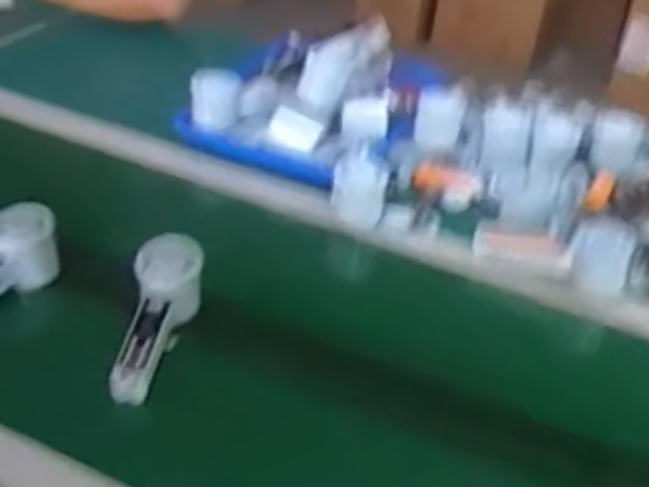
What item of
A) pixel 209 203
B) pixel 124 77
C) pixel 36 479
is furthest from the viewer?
pixel 124 77

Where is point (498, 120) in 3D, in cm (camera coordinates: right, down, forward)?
(20.5, -14.5, 105.0)

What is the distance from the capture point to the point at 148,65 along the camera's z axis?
1.228 m

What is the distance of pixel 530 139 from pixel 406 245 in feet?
0.689

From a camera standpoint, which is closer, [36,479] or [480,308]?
[36,479]

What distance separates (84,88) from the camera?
120.9 cm

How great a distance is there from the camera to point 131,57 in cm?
122.7

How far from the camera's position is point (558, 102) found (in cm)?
110.9

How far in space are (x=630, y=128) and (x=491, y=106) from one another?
167mm

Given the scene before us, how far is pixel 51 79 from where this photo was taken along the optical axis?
3.954ft

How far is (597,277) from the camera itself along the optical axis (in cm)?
86.5

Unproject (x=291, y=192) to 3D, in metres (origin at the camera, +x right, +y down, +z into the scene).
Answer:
(-0.036, -0.056, 0.981)

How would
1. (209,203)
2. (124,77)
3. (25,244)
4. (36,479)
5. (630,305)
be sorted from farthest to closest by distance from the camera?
1. (124,77)
2. (209,203)
3. (630,305)
4. (25,244)
5. (36,479)

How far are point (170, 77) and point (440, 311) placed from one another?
0.514 metres

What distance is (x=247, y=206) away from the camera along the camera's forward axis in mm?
992

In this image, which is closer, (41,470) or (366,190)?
(41,470)

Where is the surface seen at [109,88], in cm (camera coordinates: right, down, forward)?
(-29.6, -21.3, 121.4)

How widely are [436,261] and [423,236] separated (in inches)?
1.16

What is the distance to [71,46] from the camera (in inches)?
48.00

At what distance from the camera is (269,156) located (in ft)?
3.353

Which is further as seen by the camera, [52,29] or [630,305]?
[52,29]

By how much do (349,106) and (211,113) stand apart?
164 mm

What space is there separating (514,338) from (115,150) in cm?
50.9
